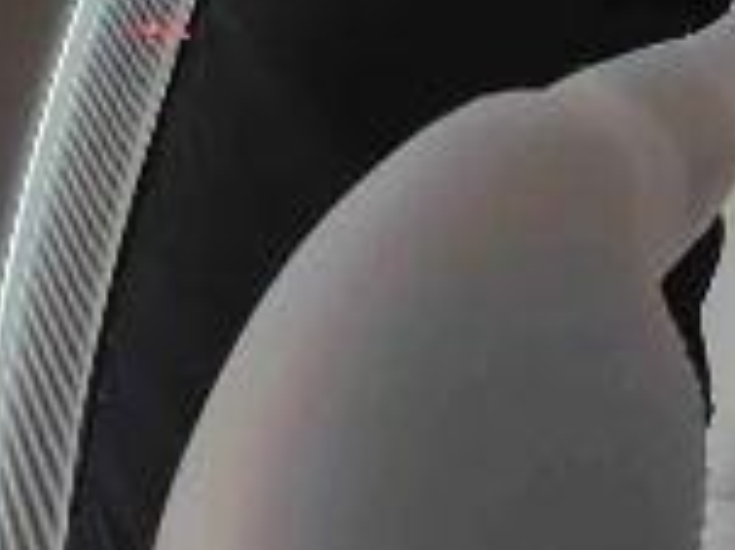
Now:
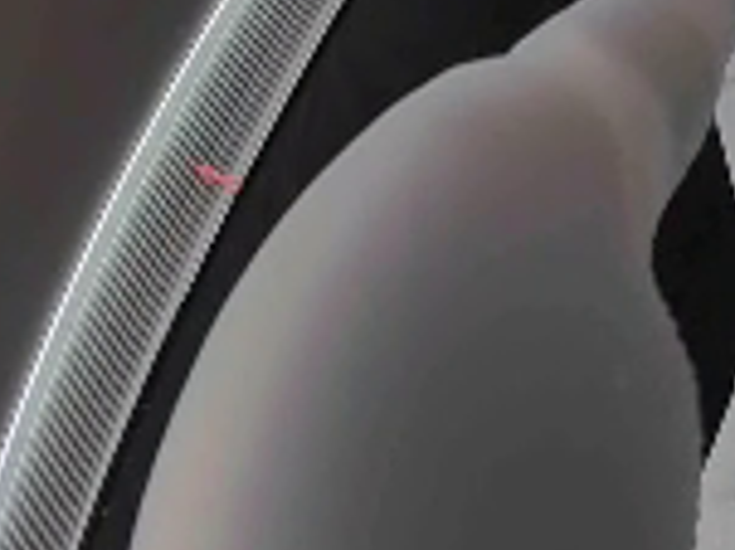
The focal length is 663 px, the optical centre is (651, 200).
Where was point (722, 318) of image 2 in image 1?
hidden
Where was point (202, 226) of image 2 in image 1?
[151, 83]
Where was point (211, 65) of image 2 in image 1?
out of view
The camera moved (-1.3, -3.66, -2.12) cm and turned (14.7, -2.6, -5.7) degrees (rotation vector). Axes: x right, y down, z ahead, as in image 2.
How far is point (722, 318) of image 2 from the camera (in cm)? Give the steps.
Same point in image 1: hidden, so can't triangulate
Estimated depth ~ 73.0 cm
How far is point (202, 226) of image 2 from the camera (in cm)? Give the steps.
Same point in image 1: (151, 83)
Lens distortion: too large to triangulate
Estimated depth ~ 114.2 cm
